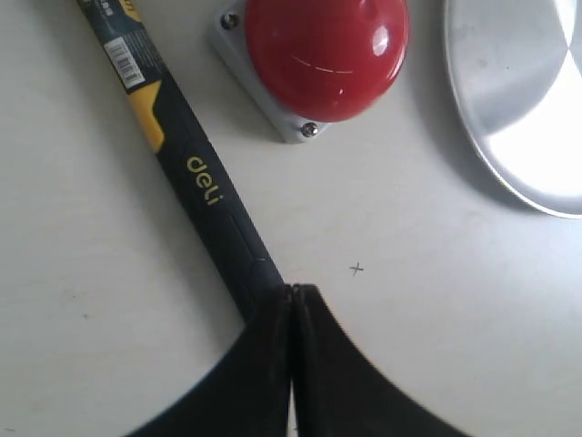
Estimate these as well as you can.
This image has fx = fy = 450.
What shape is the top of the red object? A rounded dome
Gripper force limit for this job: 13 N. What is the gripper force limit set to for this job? 13 N
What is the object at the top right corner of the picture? It is a shiny, round silver metal object, like a lid or plate, partly out of view.
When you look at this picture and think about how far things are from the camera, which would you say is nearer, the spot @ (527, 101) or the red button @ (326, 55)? The red button, by the look of it.
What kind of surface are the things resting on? They are resting on a flat, pale surface with a few small marks on it.
